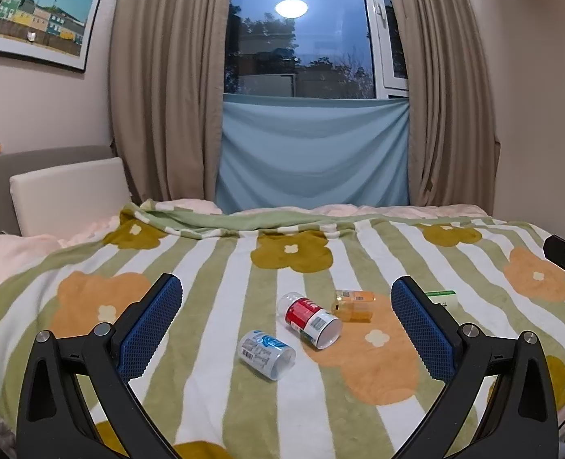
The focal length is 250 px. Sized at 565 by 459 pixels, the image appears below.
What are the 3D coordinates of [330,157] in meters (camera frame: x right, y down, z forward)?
(0.247, -0.370, 1.255)

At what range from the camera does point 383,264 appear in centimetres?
66.4

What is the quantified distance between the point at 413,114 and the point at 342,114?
1.302 ft

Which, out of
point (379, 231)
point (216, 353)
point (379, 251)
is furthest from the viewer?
point (379, 231)

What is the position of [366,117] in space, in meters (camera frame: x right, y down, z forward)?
(0.446, -0.591, 1.199)

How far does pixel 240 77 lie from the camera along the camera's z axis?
1197 mm

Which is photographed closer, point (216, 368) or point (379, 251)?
point (216, 368)

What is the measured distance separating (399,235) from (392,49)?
3.718ft

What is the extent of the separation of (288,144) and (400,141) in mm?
639

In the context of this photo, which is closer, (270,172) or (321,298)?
(321,298)

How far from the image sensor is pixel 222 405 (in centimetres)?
28.7

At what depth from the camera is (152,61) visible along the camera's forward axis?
94.0cm

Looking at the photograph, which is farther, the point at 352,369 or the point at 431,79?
the point at 431,79

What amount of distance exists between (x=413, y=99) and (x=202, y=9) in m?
1.208

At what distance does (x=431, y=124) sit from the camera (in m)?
1.080

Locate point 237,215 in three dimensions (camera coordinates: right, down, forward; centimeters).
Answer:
(-16.7, -5.3, 94.0)

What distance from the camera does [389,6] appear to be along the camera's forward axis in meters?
0.969

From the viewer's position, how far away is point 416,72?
3.250ft

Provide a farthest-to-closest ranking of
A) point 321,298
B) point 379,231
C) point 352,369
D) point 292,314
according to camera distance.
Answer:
1. point 379,231
2. point 321,298
3. point 292,314
4. point 352,369

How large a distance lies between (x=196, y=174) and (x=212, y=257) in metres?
0.550

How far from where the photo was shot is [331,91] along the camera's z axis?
1.226 metres

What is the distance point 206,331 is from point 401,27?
5.127ft

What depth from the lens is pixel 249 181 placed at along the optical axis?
1268 millimetres
